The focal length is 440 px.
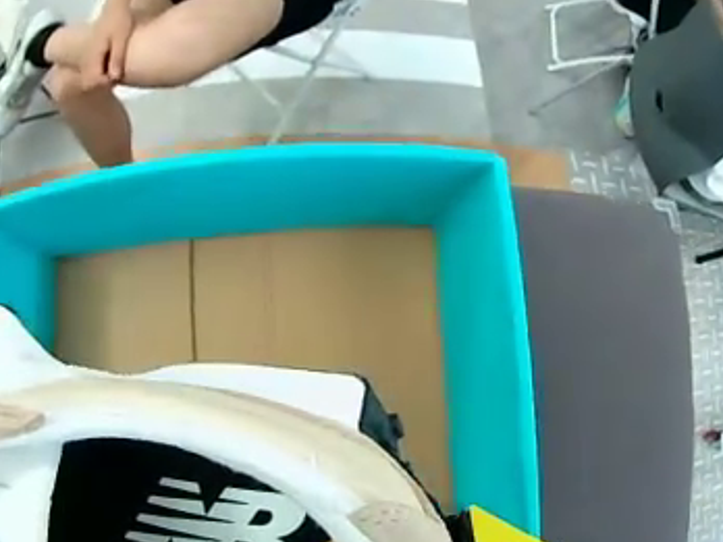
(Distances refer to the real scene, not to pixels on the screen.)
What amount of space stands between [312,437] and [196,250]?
0.311 meters

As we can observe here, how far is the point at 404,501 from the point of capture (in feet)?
0.246

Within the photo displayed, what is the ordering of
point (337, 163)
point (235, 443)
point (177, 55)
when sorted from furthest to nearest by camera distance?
point (177, 55)
point (337, 163)
point (235, 443)

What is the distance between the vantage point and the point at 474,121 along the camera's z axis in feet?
4.503

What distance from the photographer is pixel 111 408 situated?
0.256 feet

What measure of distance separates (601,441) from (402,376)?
22.4 cm

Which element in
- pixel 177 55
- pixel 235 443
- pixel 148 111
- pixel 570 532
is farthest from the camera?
pixel 148 111

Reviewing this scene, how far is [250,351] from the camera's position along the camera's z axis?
0.345m

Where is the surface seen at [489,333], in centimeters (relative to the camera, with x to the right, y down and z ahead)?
(8.2, 3.9, 27.1)

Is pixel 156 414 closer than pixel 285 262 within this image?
Yes

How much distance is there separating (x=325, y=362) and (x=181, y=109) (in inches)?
47.82

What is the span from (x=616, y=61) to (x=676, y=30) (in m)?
0.710

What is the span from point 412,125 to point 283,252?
3.580 feet

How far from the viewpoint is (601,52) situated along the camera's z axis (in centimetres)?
154.7

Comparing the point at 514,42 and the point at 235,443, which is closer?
the point at 235,443

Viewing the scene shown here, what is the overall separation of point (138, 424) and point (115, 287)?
31.6 cm

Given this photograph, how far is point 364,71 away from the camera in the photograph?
4.426 ft

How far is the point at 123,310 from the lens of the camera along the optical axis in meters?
0.339

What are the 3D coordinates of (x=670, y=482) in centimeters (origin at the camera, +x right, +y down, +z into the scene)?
(35.3, 23.6, 36.8)

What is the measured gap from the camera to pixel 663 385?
39.2 cm

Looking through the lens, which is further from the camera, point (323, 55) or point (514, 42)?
point (514, 42)

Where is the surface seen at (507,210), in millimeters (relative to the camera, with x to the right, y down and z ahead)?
(86, -38, 251)

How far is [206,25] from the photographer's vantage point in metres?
0.532
